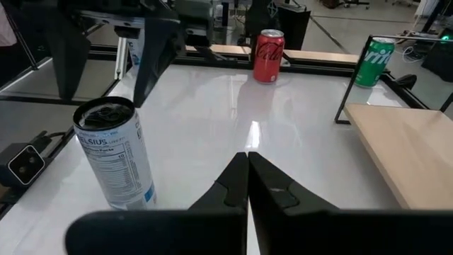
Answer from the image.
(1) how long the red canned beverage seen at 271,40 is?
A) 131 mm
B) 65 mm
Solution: A
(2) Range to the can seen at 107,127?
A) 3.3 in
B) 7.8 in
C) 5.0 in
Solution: B
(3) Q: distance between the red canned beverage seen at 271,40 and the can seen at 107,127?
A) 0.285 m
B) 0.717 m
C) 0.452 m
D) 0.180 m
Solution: C
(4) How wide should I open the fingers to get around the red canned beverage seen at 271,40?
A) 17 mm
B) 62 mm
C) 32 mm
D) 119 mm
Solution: B
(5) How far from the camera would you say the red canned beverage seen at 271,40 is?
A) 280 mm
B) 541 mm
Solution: B
